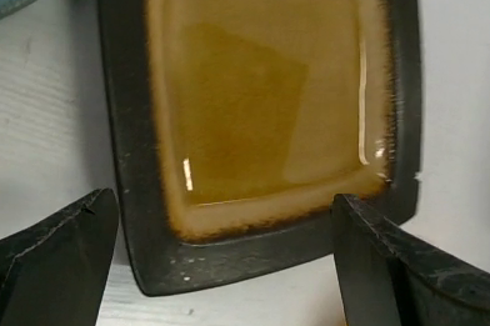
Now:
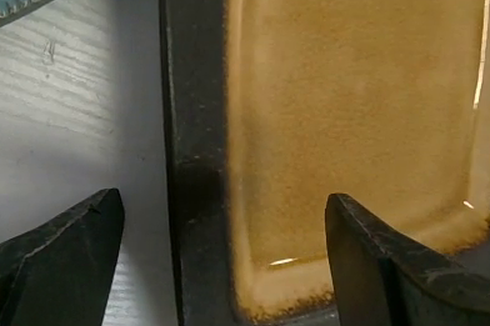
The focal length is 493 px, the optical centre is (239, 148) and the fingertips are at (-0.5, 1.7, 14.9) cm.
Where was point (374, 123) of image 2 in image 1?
[276, 99]
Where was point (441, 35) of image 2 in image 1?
[325, 33]
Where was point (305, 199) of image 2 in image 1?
[223, 154]
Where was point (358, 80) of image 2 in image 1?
[259, 67]
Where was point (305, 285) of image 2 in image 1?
[227, 219]
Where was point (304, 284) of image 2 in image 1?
[226, 218]
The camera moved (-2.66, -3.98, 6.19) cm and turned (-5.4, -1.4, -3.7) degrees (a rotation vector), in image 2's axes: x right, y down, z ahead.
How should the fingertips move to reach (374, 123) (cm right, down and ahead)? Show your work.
In image 1: (276, 99)
Lens distortion: small
With the camera's turn undone = (276, 99) rotated by (5.4, 1.4, 3.7) degrees = (293, 54)
Shift in x = 293 - 374 = -81 px
Pixels from centre = 293 - 239 = 54 px
Depth = (focal length · move right - pixels from centre · move ahead) / shift = (493 · (-2.66) - 54 · 6.19) / (-81) = (-1311.38 - 334.26) / (-81) = -1645.64 / (-81) = 20.3 cm
Right of the camera = (x - centre x) · depth / focal length = (374 - 239) · 20.3 / 493 = 5.6 cm
Down from the camera = (y - centre y) · depth / focal length = (123 - 148) · 20.3 / 493 = -1.0 cm
From the fingertips = (right, down, depth) - fingertips = (5.6, -1.0, 20.3) - (-0.5, 1.7, 14.9) = (6.1, -2.7, 5.4) cm
Between the fingers? no
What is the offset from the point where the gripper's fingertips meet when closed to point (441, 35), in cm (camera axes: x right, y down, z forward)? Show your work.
In image 1: (325, 33)
Lens distortion: small
With the camera's turn undone = (325, 33) rotated by (5.4, 1.4, 3.7) degrees = (349, -11)
Shift in x = 349 - 441 = -92 px
Pixels from centre = 349 - 239 = 110 px
Depth = (focal length · move right - pixels from centre · move ahead) / shift = (493 · (-2.66) - 110 · 6.19) / (-92) = (-1311.38 - 680.9) / (-92) = -1992.28 / (-92) = 21.7 cm
Right of the camera ≈ 9.0 cm
Down from the camera ≈ -5.0 cm
From the fingertips = (right, down, depth) - fingertips = (9.0, -5.0, 21.7) - (-0.5, 1.7, 14.9) = (9.5, -6.7, 6.8) cm
Between the fingers? no
